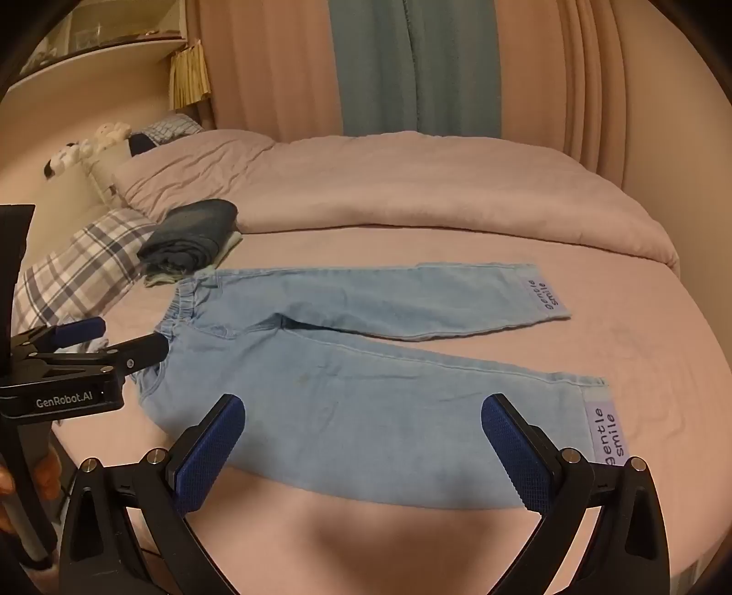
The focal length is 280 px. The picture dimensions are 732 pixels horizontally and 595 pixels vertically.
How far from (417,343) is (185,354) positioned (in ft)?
1.11

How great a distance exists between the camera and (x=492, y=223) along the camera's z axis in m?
0.52

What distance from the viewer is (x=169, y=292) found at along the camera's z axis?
52.2cm

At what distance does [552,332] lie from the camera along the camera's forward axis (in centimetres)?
33.1

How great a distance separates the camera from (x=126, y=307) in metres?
0.50

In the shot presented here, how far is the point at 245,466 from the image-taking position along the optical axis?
9.54 inches

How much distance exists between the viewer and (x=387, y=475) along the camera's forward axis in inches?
9.10

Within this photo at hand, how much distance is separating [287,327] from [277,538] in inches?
10.45

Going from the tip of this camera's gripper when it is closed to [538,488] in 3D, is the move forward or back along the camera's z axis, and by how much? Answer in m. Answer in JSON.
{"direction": "back", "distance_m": 0.068}

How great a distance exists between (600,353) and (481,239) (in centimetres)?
32.8

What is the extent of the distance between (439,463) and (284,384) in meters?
0.19

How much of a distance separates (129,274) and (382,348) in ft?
2.33

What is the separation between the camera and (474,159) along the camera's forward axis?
0.75 meters

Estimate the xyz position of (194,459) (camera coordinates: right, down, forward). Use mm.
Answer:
(-53, 46, 67)

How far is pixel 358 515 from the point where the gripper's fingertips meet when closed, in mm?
161

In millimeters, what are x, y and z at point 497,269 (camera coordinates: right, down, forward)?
(226, -73, 443)

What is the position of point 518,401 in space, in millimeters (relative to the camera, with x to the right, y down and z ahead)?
(166, 97, 266)

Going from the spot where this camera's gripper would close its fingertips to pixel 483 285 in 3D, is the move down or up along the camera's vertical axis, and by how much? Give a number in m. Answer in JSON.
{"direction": "up", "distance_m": 0.078}

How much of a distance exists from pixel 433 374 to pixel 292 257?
0.38 m

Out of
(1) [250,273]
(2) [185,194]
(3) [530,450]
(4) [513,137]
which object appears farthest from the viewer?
(4) [513,137]

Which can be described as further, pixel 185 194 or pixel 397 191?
pixel 185 194

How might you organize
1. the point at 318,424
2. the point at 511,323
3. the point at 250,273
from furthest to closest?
1. the point at 250,273
2. the point at 511,323
3. the point at 318,424

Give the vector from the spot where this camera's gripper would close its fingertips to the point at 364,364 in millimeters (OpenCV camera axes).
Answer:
(-2, 25, 201)

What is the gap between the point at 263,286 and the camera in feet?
1.52

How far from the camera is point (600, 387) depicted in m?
0.25

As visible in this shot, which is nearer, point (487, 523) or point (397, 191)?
point (487, 523)

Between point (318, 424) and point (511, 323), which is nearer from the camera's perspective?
point (318, 424)
